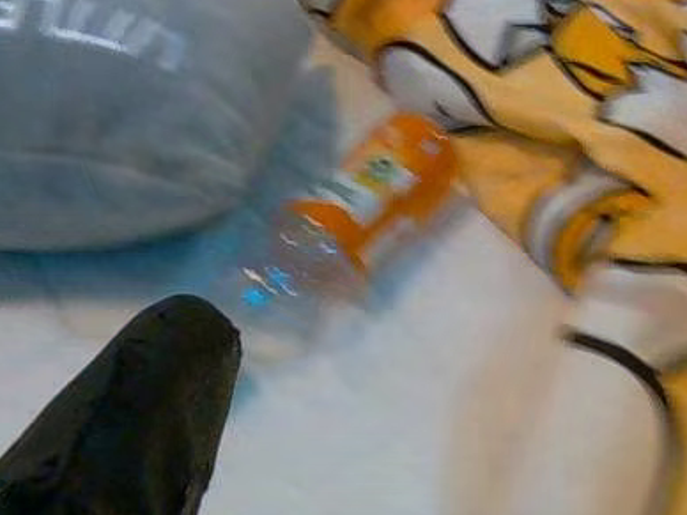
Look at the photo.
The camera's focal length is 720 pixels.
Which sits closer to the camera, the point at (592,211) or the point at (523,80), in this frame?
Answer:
The point at (592,211).
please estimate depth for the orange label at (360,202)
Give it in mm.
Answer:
338 mm.
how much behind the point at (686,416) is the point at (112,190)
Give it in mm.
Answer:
87 mm.
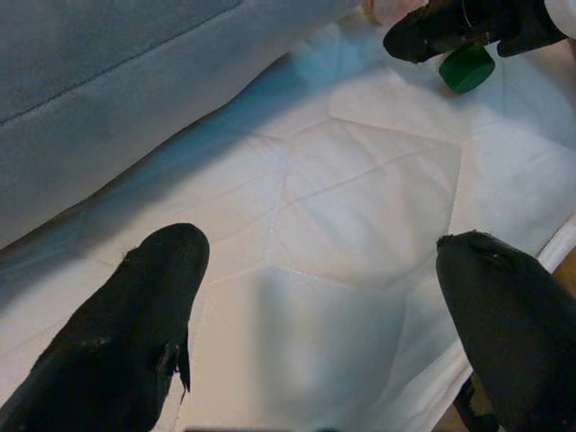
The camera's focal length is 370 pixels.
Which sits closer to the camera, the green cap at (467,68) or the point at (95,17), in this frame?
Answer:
The point at (95,17).
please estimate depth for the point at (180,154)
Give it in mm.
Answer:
235 mm.
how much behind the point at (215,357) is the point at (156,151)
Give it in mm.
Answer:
38 mm.
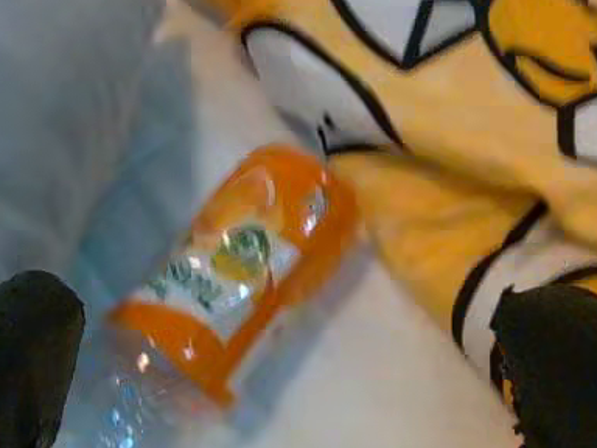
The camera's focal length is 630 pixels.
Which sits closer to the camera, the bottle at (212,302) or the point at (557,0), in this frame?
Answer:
The bottle at (212,302).
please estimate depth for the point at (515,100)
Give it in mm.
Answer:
248 mm.
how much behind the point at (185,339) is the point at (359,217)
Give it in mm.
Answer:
45 mm.
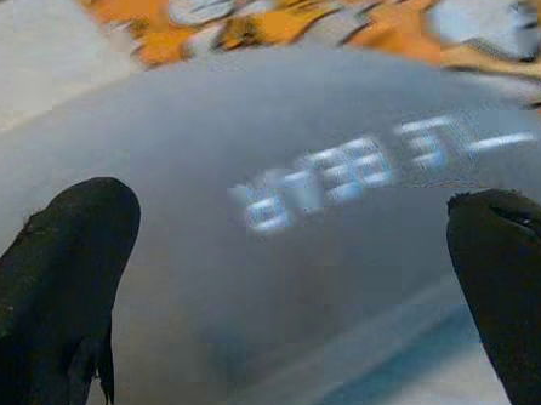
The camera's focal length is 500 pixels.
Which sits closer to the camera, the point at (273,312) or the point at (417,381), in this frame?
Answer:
The point at (273,312).
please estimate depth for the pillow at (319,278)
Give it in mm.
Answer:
178 mm.
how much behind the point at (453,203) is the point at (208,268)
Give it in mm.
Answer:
62 mm.
